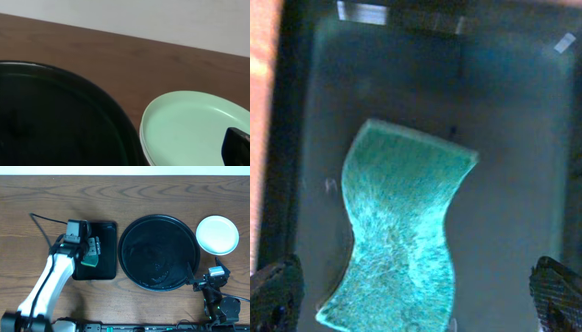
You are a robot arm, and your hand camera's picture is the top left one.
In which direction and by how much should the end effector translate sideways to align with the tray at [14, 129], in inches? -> left: 4.4 in
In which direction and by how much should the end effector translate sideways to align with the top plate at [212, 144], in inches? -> right: 5.8 in
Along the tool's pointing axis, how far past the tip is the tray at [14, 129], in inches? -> ~6.7 in
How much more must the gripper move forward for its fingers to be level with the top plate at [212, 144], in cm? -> ~17.0 cm
